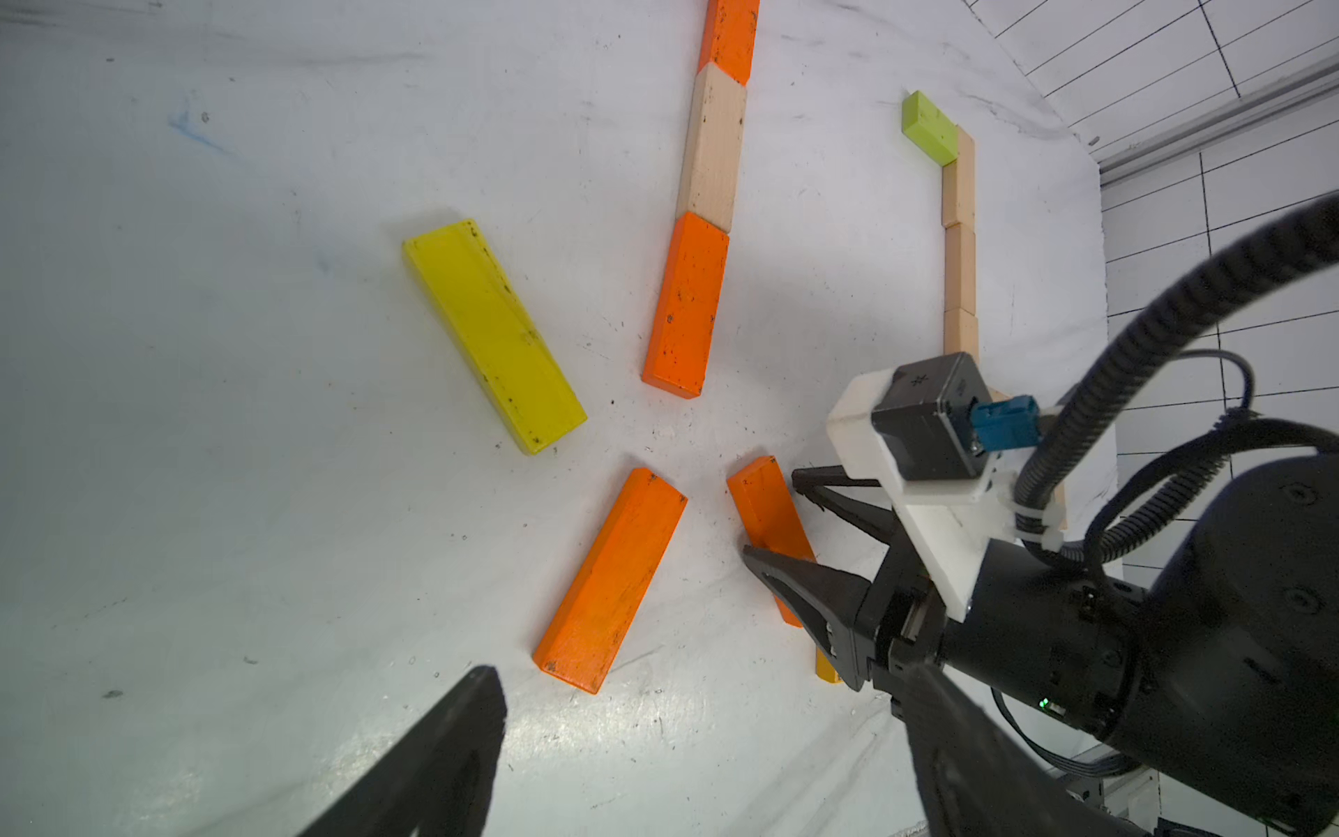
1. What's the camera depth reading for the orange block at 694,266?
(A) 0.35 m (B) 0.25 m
B
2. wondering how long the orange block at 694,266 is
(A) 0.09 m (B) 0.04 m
A
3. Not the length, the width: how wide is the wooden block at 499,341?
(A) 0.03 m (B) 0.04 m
A
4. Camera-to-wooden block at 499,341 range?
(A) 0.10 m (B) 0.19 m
B
